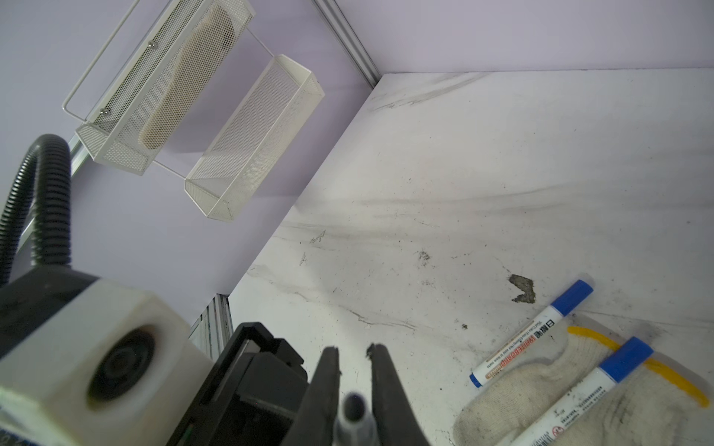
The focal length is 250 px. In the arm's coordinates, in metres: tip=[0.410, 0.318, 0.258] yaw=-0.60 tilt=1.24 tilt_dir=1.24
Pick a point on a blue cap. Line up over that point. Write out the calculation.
Blue cap: at (630, 355)
Going straight down, the gripper lands at: (495, 401)
Offset right in the image ≈ 0.108 m
Offset up in the image ≈ 0.021 m
Image right, in the arm's axes = (cos(yaw), sin(yaw)) = (cos(-0.60), sin(-0.60)) = (0.825, -0.565)
Image up, in the arm's axes = (-sin(yaw), cos(yaw)) = (0.565, 0.825)
Move = offset right × image right + offset up × image up = 0.108 × (0.825, -0.565) + 0.021 × (0.565, 0.825) = (0.101, -0.044) m
New position = tip + move = (0.410, 0.318) + (0.101, -0.044) = (0.511, 0.274) m
Length of the move = √(0.101² + (-0.044)²) = 0.110 m
Lined up before moving (within 0.02 m)? 0.110 ≥ 0.02, so no
